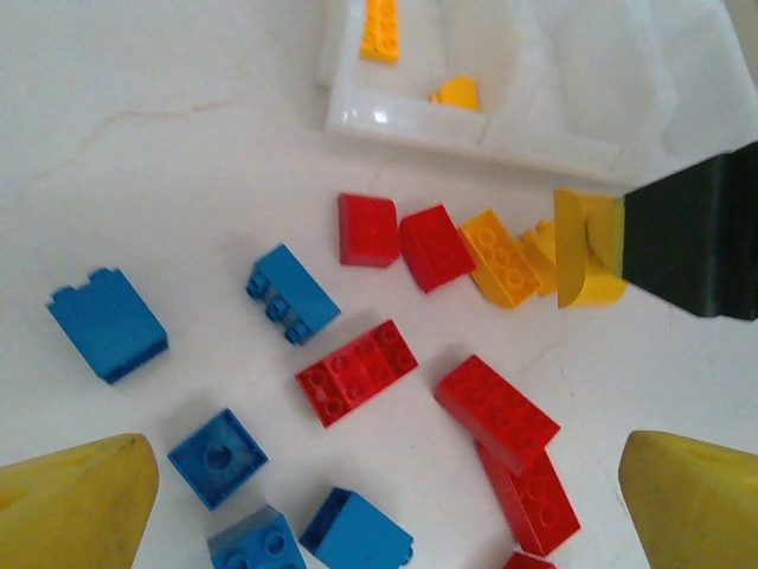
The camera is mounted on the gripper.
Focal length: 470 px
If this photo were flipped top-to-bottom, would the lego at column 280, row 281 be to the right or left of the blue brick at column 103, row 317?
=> Right
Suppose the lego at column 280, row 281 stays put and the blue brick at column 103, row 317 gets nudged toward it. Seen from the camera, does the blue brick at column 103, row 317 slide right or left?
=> Right
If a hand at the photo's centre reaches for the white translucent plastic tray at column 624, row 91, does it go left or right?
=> Right
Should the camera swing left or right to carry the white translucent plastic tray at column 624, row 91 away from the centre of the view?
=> Left
